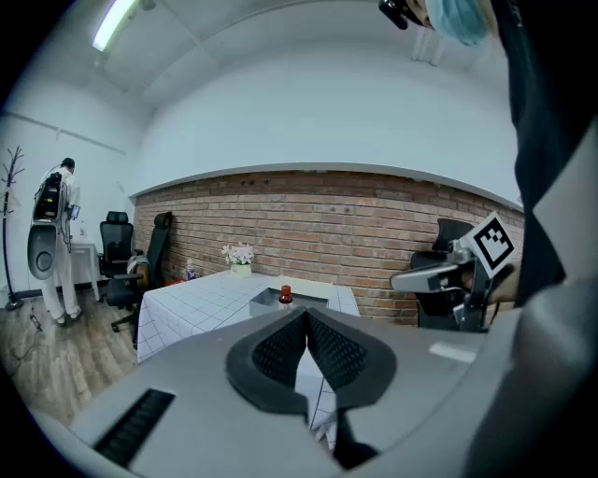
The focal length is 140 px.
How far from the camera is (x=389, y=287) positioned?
735mm

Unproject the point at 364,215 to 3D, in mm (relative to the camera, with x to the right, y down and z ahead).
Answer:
(372, -134, 774)

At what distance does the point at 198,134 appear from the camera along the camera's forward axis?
3.048ft

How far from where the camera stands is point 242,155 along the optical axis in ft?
2.640

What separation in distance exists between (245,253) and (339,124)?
923mm

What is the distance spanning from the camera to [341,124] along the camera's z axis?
663 mm

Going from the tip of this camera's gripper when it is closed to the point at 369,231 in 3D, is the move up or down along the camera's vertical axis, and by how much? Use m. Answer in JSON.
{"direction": "up", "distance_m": 0.094}

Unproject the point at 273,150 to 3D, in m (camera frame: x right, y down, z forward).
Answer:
(-0.163, -0.521, 0.755)

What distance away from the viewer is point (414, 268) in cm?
60.2

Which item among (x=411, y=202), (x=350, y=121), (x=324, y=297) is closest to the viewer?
(x=324, y=297)

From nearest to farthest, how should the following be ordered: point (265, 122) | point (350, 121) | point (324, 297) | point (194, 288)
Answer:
point (324, 297)
point (194, 288)
point (350, 121)
point (265, 122)

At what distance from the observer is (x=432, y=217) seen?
678 millimetres

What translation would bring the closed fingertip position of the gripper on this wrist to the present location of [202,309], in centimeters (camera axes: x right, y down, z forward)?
(-34.0, 18.8, 28.0)

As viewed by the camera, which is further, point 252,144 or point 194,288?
point 252,144

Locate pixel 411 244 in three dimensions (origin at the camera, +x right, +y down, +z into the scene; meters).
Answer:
(0.654, 0.036, 0.710)

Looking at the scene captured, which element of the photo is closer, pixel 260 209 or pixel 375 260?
pixel 375 260

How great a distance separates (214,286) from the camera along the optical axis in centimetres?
60.1

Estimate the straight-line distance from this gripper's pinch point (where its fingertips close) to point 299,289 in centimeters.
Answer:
42.9

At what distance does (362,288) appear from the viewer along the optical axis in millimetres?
770

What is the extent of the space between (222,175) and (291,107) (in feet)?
2.357

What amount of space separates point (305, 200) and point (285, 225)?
0.651 feet

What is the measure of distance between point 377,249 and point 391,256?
9.5cm

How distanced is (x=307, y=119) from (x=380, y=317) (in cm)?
129.5

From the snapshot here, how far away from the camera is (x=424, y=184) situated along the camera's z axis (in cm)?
68.6

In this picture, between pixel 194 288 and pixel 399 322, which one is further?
pixel 399 322

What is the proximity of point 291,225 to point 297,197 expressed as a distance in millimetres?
180

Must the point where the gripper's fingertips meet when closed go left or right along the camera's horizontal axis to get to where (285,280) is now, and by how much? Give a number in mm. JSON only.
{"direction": "left", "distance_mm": 75}
